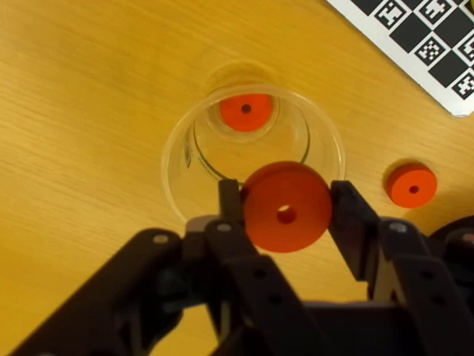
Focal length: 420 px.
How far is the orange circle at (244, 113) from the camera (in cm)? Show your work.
Real size ≈ 3.6 cm
Endpoints: (220, 113), (271, 113)
Size in pixels = 271 - 220 = 51 px
Distance = focal length * real size / size in pixels = 420 * 3.6 / 51 = 29.6 cm
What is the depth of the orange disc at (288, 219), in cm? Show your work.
Real size ≈ 3.6 cm
Endpoints: (281, 161), (292, 251)
Size in pixels = sqrt((292 - 281)^2 + (251 - 161)^2) = 91 px
Distance = focal length * real size / size in pixels = 420 * 3.6 / 91 = 16.6 cm
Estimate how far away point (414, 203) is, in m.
0.339
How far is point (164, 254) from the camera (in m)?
0.112
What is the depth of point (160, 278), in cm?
10.9
